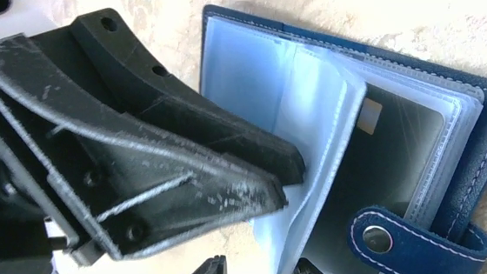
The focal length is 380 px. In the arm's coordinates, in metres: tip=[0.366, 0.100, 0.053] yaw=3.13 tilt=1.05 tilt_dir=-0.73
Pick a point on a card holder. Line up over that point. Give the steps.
Card holder: pixel (433, 260)
Where the gripper would land: (317, 228)
Error right in the picture ≈ 0.059 m
Error up in the picture ≈ 0.009 m (measured in the arm's xy plane; from this camera angle, the point appears below the landing spot)
Picture right, in the arm's axes = (cos(yaw), sin(yaw)) = (cos(3.13), sin(3.13)) = (-1.000, 0.012)
Picture up, in the arm's axes = (-sin(yaw), cos(yaw)) = (-0.012, -1.000)
Move = error right × picture right + error up × picture up = 0.059 × (-1.000, 0.012) + 0.009 × (-0.012, -1.000) = (-0.059, -0.008) m
Target = tip + move = (0.366, 0.100) + (-0.059, -0.008) = (0.307, 0.092) m
Distance to move = √((-0.059)² + (-0.008)²) = 0.060 m
Already lined up (within 0.02 m)? 0.060 ≥ 0.02, so no
